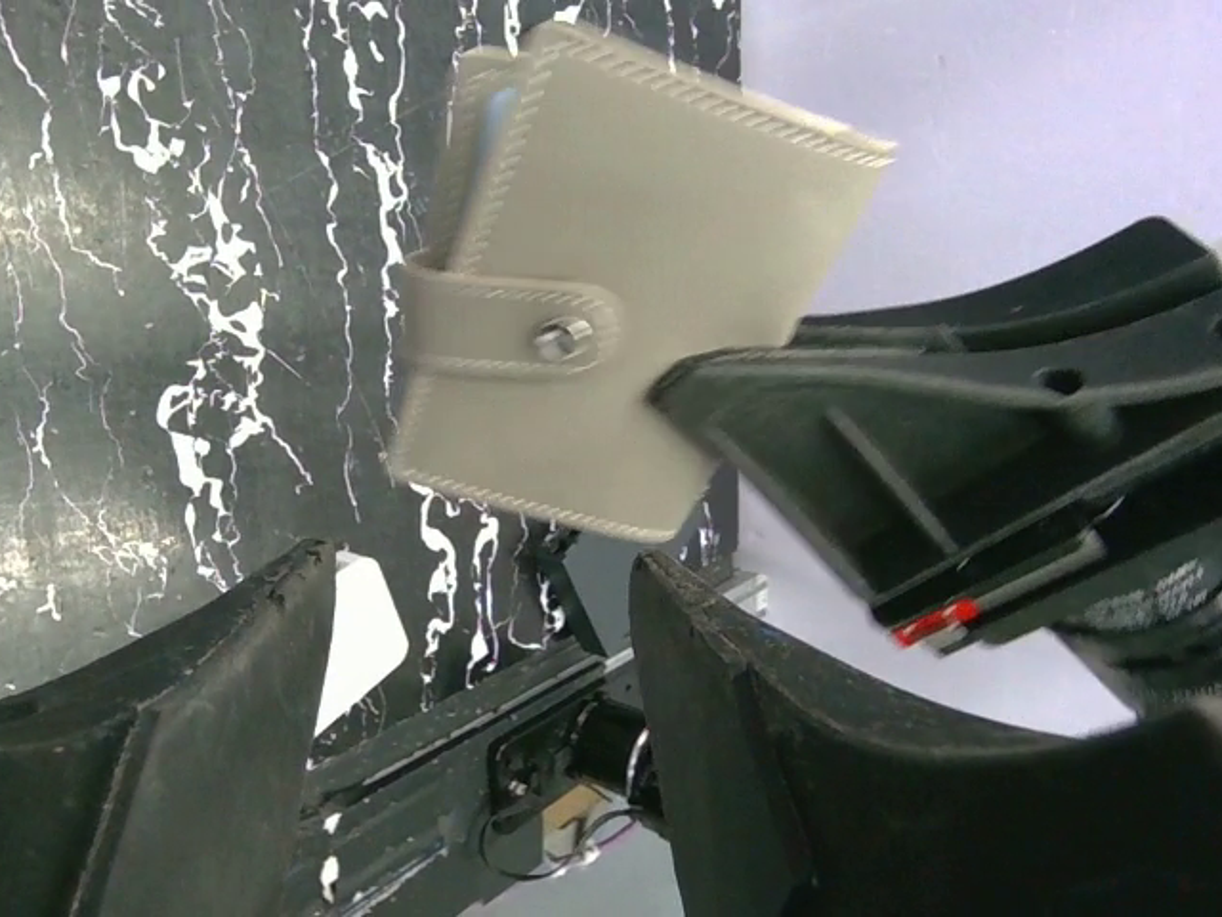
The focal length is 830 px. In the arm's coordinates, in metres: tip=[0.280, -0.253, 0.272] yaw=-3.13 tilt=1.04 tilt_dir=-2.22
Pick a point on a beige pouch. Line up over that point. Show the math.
Beige pouch: pixel (638, 230)
Going straight down, the gripper lands at: (12, 453)
Gap right in the picture ≈ 0.030 m
Gap up in the picture ≈ 0.061 m
Picture right, in the arm's axes = (cos(yaw), sin(yaw)) = (cos(-3.13), sin(-3.13)) = (-1.000, -0.012)
Picture up, in the arm's axes = (-sin(yaw), cos(yaw)) = (0.012, -1.000)
Move = gap right * picture right + gap up * picture up = 0.030 * (-1.000, -0.012) + 0.061 * (0.012, -1.000) = (-0.029, -0.061) m
New position = tip + move = (0.280, -0.253) + (-0.029, -0.061) = (0.251, -0.314) m
Length of the move = sqrt((-0.029)^2 + (-0.061)^2) = 0.068 m
Lined up to begin with (within 0.02 m)? 0.068 >= 0.02, so no
